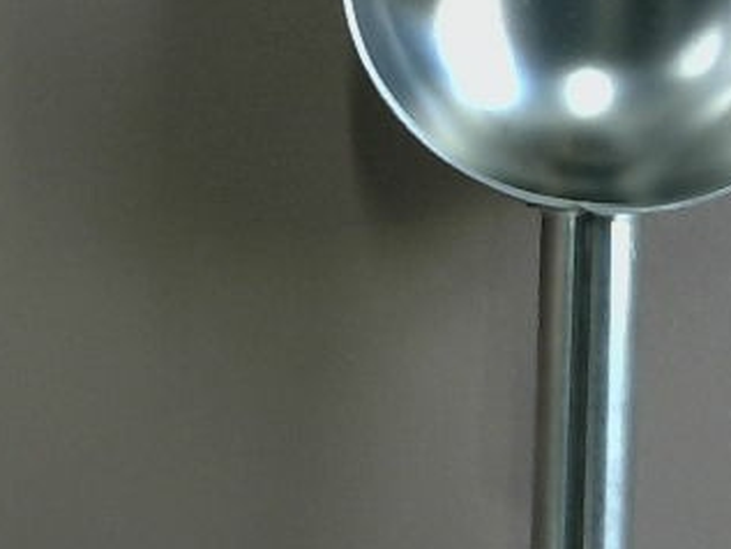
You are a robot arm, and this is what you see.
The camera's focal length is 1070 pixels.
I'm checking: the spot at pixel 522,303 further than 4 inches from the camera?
Yes
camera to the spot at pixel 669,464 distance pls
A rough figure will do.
The z-distance from the camera to the spot at pixel 669,464 is 10 inches.
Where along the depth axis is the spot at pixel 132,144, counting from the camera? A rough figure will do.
The range from the camera to the spot at pixel 132,144 is 9 inches.
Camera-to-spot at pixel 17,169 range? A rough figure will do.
The spot at pixel 17,169 sits 9 inches from the camera.
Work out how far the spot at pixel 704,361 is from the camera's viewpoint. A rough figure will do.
The depth of the spot at pixel 704,361 is 9 inches.
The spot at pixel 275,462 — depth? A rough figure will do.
Seen from the camera, the spot at pixel 275,462 lies at a depth of 10 inches.
